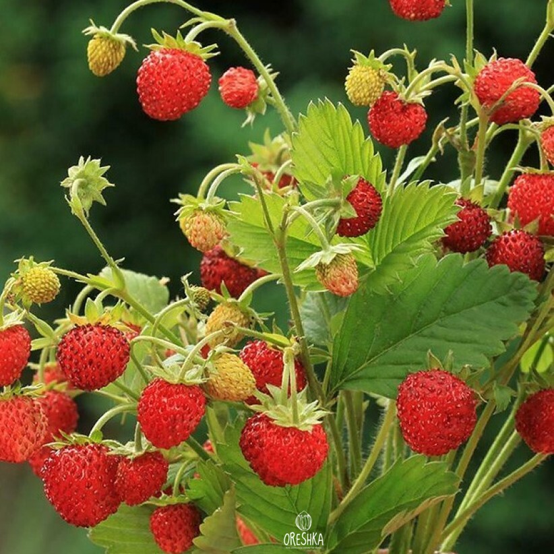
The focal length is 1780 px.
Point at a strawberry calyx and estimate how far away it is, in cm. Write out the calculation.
Position in the image: (181, 44)
Edges: (154, 38), (218, 53)
Span in the image = √((218 - 154)² + (53 - 38)²) = 66 px
True span ≈ 1.2 cm
Depth = focal length × true span / span in the image = 1780 × 1.2 / 66 = 32.4 cm
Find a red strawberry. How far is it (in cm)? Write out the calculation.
Position in the image: (282, 451)
Edges: (240, 440), (324, 461)
Span in the image = √((324 - 240)² + (461 - 440)²) = 87 px
True span ≈ 1.5 cm
Depth = focal length × true span / span in the image = 1780 × 1.5 / 87 = 30.7 cm
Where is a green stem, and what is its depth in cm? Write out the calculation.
Position in the image: (368, 462)
Edges: (330, 523), (395, 404)
Span in the image = √((395 - 330)² + (523 - 404)²) = 136 px
True span ≈ 2.6 cm
Depth = focal length × true span / span in the image = 1780 × 2.6 / 136 = 34.0 cm
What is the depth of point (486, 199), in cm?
34.0
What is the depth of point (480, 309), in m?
0.327
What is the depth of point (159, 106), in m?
0.325
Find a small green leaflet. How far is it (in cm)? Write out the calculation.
Position in the image: (428, 323)
Edges: (333, 359), (534, 282)
Span in the image = √((534 - 333)² + (359 - 282)²) = 215 px
True span ≈ 4.0 cm
Depth = focal length × true span / span in the image = 1780 × 4.0 / 215 = 33.1 cm
